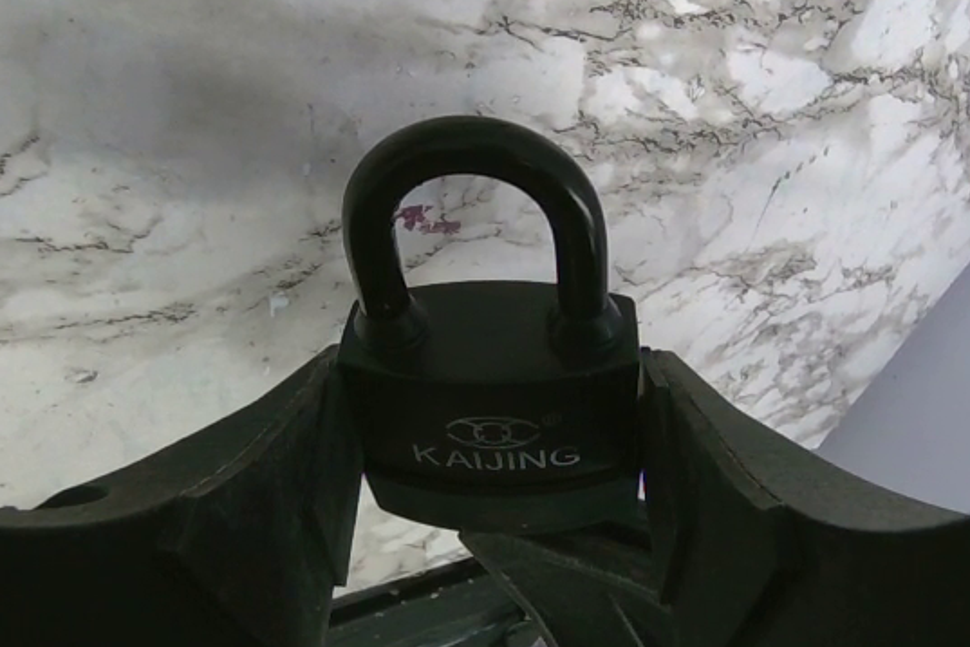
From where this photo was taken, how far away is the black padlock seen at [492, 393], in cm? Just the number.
11.8
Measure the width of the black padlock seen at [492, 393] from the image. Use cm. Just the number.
5.1
